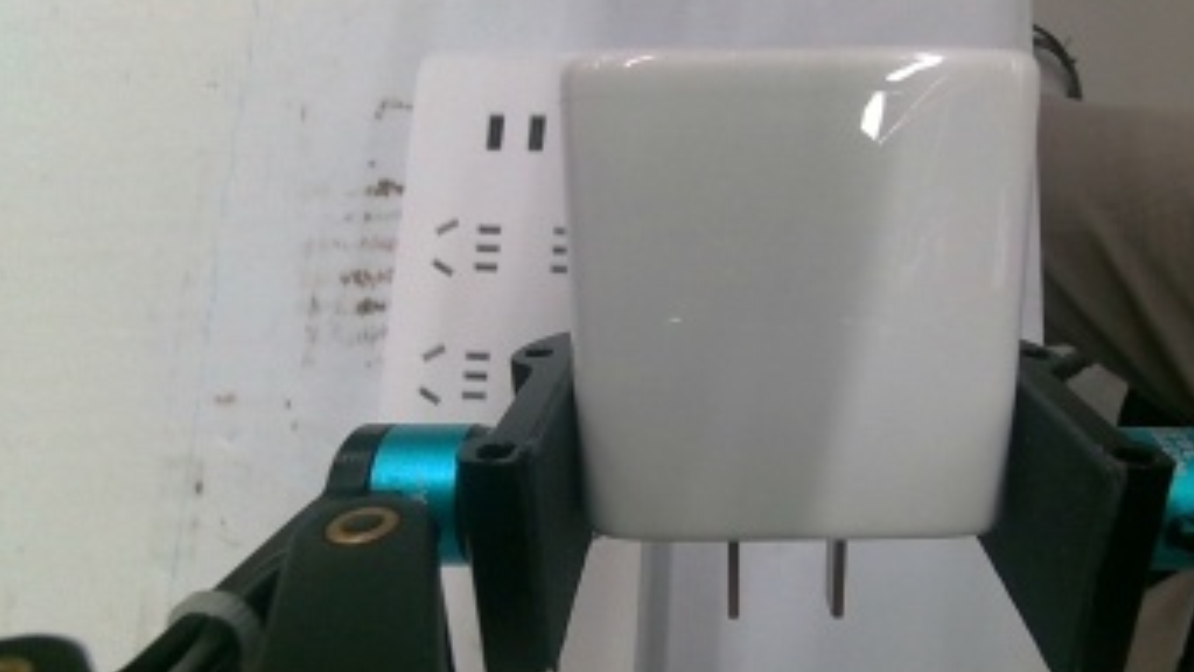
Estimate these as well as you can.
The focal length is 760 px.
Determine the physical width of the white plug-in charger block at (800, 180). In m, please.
Probably around 0.051 metres.

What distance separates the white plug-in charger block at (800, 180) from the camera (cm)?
It's roughly 8.3 centimetres from the lens.

